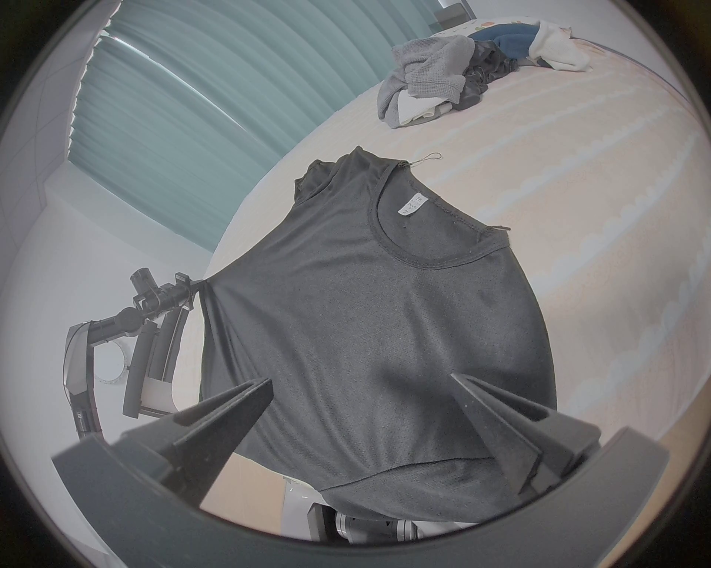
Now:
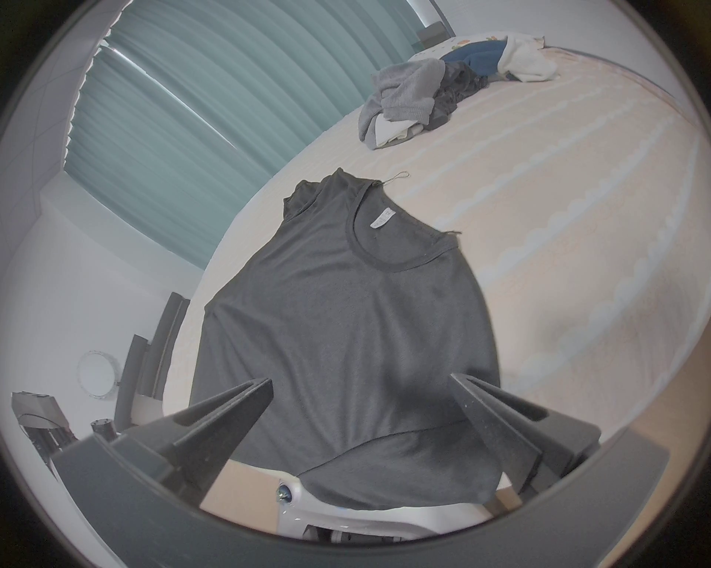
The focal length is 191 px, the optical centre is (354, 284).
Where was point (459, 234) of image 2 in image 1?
[508, 230]
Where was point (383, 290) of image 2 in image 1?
[417, 292]
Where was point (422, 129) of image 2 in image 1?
[451, 108]
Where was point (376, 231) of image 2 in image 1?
[405, 219]
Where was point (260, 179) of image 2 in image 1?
[270, 160]
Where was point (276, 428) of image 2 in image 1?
[288, 436]
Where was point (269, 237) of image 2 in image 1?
[278, 222]
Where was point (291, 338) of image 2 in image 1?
[305, 338]
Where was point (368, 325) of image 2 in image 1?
[399, 333]
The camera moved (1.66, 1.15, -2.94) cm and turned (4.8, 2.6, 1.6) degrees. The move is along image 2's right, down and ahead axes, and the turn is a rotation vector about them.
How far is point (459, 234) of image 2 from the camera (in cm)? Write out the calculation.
Match in image 1: (508, 230)
Lens distortion: too large to triangulate
Depth ≈ 16.0 cm
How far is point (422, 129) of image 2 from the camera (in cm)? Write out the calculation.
Match in image 1: (451, 108)
Lens distortion: too large to triangulate
Depth ≈ 28.7 cm
